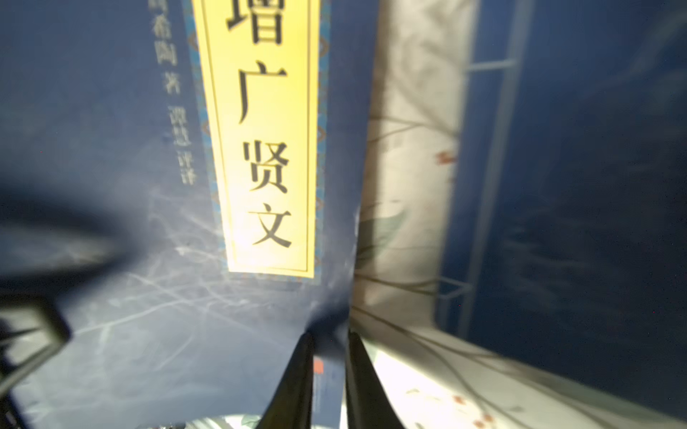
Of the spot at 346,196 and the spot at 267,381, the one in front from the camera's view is the spot at 346,196.
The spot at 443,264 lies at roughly 7.5 cm from the camera.
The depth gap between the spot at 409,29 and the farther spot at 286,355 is 3.2 cm.
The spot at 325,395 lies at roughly 9.9 cm from the camera.
